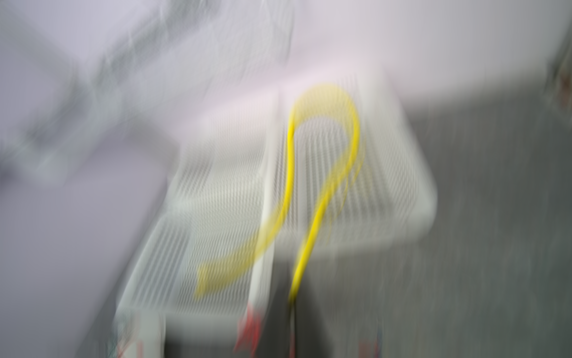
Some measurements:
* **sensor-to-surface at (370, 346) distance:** 29.9 cm
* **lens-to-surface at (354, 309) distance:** 33.0 cm
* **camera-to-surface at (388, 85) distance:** 48.9 cm
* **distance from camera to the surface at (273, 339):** 6.2 cm
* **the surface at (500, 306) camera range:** 25.9 cm
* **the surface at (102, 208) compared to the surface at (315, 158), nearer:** The surface at (315, 158)
